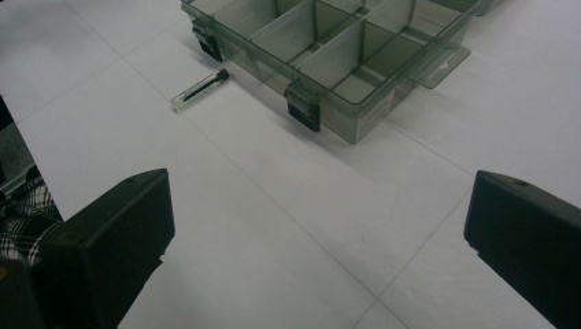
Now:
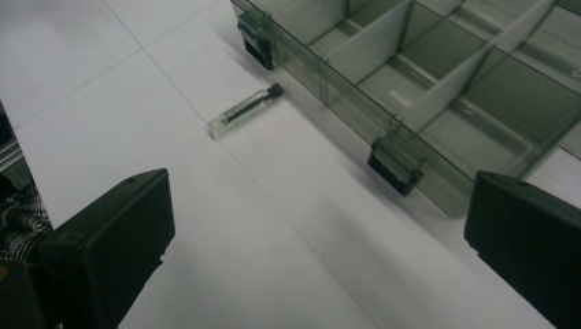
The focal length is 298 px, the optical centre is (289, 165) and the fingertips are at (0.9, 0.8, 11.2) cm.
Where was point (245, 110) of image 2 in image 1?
[200, 90]
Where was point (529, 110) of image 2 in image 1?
[398, 63]
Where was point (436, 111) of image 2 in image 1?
[342, 76]
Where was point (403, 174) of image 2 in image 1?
[306, 110]
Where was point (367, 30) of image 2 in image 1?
[281, 18]
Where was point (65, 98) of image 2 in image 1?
[59, 97]
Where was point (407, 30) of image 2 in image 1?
[317, 22]
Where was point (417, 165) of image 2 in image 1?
[311, 98]
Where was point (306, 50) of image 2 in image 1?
[237, 36]
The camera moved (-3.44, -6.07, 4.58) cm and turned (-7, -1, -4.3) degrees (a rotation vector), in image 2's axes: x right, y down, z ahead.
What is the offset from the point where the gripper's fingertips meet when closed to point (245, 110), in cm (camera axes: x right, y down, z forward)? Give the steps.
Same point in image 1: (200, 90)
Lens distortion: small
Corrected for the turn = (200, 90) rotated by (7, 1, 4.3) degrees = (210, 44)
Parallax in y = 44 - 110 = -66 px
Pixels from centre = 44 - 165 = -121 px
Depth = (focal length * move down - pixels from centre * move ahead) / parallax = (298 * (-6.07) - (-121) * 4.58) / (-66) = (-1808.86 - (-554.18)) / (-66) = -1254.68 / (-66) = 19.0 cm
Right of the camera = (x - centre x) * depth / focal length = (245 - 289) * 19.0 / 298 = -2.8 cm
Down from the camera = (y - centre y) * depth / focal length = (110 - 165) * 19.0 / 298 = -3.5 cm
From the fingertips = (right, down, depth) - fingertips = (-2.8, -3.5, 19.0) - (0.9, 0.8, 11.2) = (-3.7, -4.3, 7.8) cm
Would closing now pinch that exact spot? no
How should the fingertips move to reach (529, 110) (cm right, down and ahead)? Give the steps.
Same point in image 1: (398, 63)
Lens distortion: small
Corrected for the turn = (398, 63) rotated by (7, 1, 4.3) degrees = (419, 29)
Parallax in x = 419 - 529 = -110 px
Pixels from centre = 419 - 289 = 130 px
Depth = (focal length * move right - pixels from centre * move ahead) / parallax = (298 * (-3.44) - 130 * 4.58) / (-110) = (-1025.12 - 595.4) / (-110) = -1620.52 / (-110) = 14.7 cm
Right of the camera ≈ 12.0 cm
Down from the camera ≈ -2.7 cm
From the fingertips = (right, down, depth) - fingertips = (12.0, -2.7, 14.7) - (0.9, 0.8, 11.2) = (11.1, -3.5, 3.5) cm
Would closing now pinch that exact spot? no
